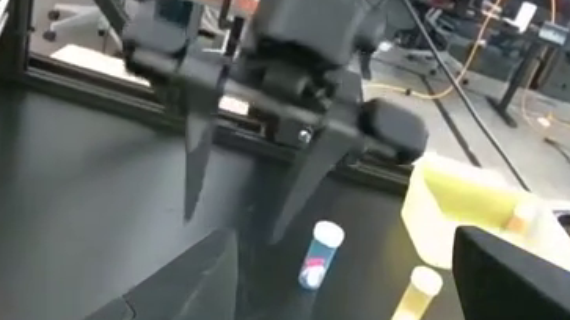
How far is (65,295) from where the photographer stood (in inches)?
15.20

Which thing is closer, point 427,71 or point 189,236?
point 189,236

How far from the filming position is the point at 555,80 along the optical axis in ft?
14.759

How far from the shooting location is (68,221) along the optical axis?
45.8 cm

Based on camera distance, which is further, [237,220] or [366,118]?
[237,220]

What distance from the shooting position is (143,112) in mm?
655

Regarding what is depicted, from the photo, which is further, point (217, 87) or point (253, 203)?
point (253, 203)

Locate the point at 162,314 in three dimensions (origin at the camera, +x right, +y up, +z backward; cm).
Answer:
(-1.6, -2.1, -6.9)

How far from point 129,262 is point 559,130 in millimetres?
4531

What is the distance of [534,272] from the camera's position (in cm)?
8.0

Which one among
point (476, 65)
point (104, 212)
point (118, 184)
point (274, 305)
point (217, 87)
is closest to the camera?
point (217, 87)

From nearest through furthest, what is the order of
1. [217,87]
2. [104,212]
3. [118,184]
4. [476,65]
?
[217,87]
[104,212]
[118,184]
[476,65]

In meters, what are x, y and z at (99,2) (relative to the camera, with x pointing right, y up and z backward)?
(-0.213, 0.182, -0.601)

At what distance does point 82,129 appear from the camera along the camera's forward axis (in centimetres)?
59.9

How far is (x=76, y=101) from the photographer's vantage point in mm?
649

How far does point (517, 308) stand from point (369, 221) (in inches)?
20.78

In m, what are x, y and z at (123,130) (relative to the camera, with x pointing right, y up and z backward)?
(-0.193, 0.035, -0.620)

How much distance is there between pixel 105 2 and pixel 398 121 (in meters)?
0.444

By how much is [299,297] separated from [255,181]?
0.185 m

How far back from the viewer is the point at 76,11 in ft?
8.720

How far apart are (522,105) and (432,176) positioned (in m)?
4.440

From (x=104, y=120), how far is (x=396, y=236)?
37.6cm

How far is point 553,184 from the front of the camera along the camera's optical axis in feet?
10.281
